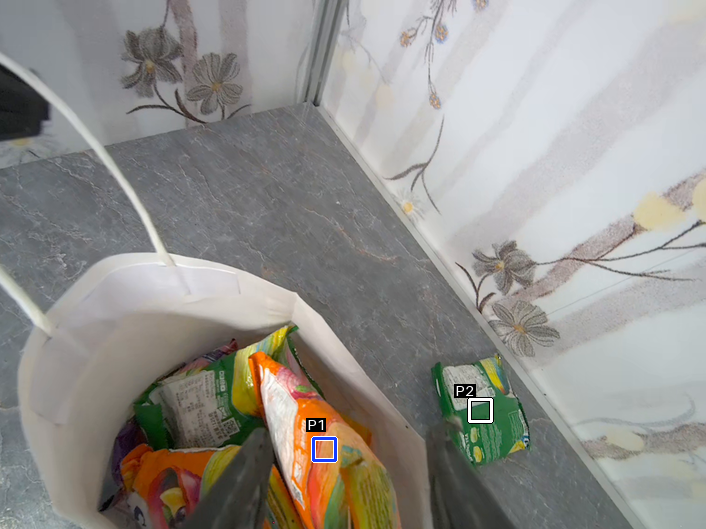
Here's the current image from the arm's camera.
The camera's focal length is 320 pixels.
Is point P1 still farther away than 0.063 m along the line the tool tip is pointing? no
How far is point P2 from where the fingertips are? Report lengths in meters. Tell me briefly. Straight-line range from the fingertips to point P2: 0.412 m.
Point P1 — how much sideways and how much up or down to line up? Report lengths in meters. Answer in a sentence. To point right at point P1, I need to shift 0.011 m left and 0.068 m down.
